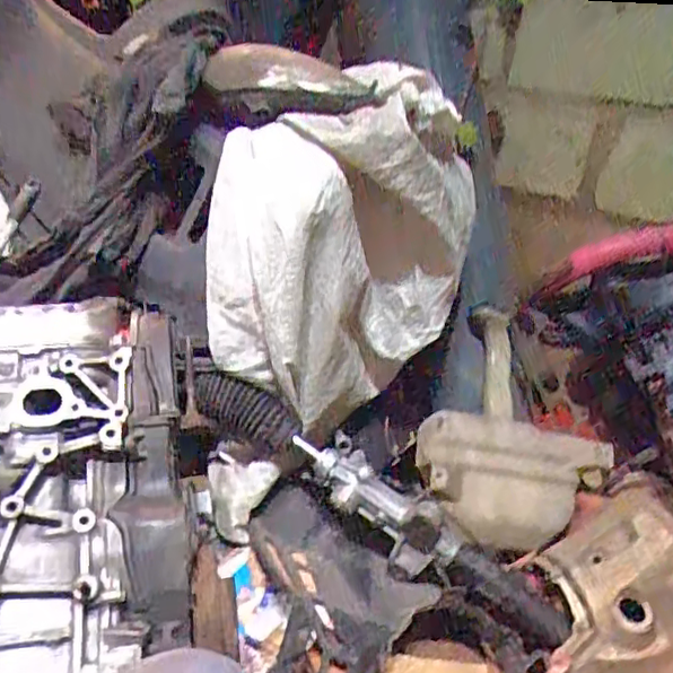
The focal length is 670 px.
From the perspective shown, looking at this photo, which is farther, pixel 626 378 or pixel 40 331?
pixel 626 378

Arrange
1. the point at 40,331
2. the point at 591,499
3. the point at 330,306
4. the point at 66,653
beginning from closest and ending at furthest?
1. the point at 66,653
2. the point at 40,331
3. the point at 330,306
4. the point at 591,499

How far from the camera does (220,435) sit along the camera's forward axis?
102.1 cm

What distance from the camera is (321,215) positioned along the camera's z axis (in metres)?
0.875

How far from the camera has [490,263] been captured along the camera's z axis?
104.0 centimetres

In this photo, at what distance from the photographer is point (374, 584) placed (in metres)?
0.942

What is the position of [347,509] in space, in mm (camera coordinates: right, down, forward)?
(15, 249, 960)

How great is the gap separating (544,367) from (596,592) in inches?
14.76

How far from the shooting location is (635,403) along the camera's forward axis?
1081 mm

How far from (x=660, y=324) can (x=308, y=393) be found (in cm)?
56.7

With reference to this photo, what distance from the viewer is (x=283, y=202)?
0.825m

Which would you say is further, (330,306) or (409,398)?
(409,398)

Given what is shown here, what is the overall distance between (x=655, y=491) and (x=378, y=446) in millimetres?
449

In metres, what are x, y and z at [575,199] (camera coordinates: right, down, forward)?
(0.372, -0.214, 1.041)

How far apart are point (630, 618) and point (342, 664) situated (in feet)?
1.207

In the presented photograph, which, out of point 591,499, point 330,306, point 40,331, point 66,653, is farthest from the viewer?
point 591,499

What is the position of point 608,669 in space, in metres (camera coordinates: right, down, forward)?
(0.336, 0.411, 0.825)

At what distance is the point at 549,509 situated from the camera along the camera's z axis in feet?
3.337

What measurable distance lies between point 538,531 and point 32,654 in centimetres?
71.6

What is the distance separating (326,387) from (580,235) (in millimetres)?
478

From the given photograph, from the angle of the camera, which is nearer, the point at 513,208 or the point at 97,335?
the point at 97,335

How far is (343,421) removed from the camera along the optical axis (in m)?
1.065

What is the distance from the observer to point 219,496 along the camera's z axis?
103.2cm
